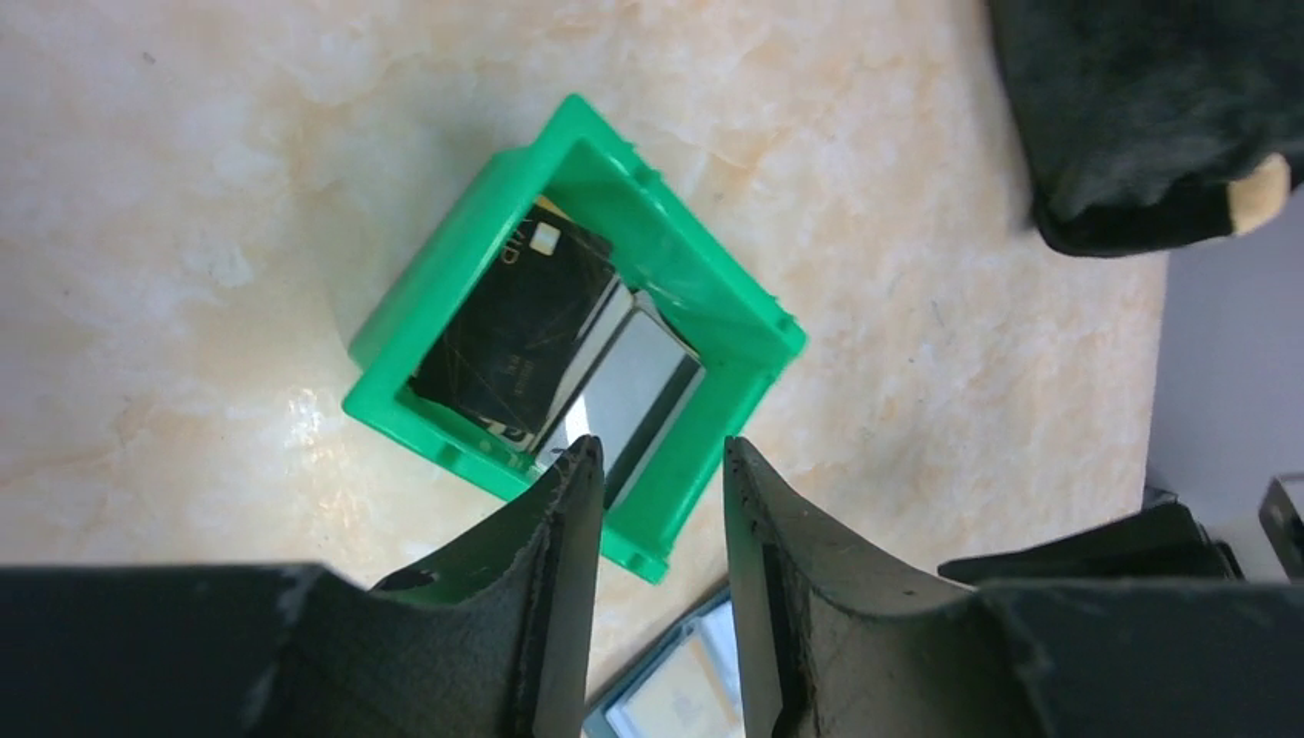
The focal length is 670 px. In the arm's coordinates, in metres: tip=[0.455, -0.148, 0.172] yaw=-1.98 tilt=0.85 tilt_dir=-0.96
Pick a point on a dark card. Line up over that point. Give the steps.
Dark card: pixel (515, 323)
Where the gripper would land: (492, 369)
Error right in the picture ≈ 0.010 m
Error up in the picture ≈ 0.016 m
Picture right, in the arm's axes = (cos(yaw), sin(yaw)) = (cos(-1.98), sin(-1.98)) = (-0.398, -0.917)
Picture up, in the arm's axes = (-sin(yaw), cos(yaw)) = (0.917, -0.398)
Move = error right × picture right + error up × picture up = 0.010 × (-0.398, -0.917) + 0.016 × (0.917, -0.398) = (0.011, -0.016) m
Target = tip + move = (0.455, -0.148) + (0.011, -0.016) = (0.466, -0.164) m
Distance to move = √(0.011² + (-0.016)²) = 0.019 m
Lined up before the move (within 0.02 m)? 0.019 < 0.02, so yes
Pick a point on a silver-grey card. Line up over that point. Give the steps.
Silver-grey card: pixel (638, 392)
Where the gripper would land: (492, 369)
Error right in the picture ≈ 0.077 m
Error up in the picture ≈ -0.021 m
Picture right, in the arm's axes = (cos(yaw), sin(yaw)) = (cos(-1.98), sin(-1.98)) = (-0.398, -0.917)
Picture up, in the arm's axes = (-sin(yaw), cos(yaw)) = (0.917, -0.398)
Move = error right × picture right + error up × picture up = 0.077 × (-0.398, -0.917) + (-0.021) × (0.917, -0.398) = (-0.050, -0.062) m
Target = tip + move = (0.455, -0.148) + (-0.050, -0.062) = (0.405, -0.210) m
Distance to move = √((-0.050)² + (-0.062)²) = 0.080 m
Lined up before the move (within 0.02 m)? 0.080 ≥ 0.02, so no
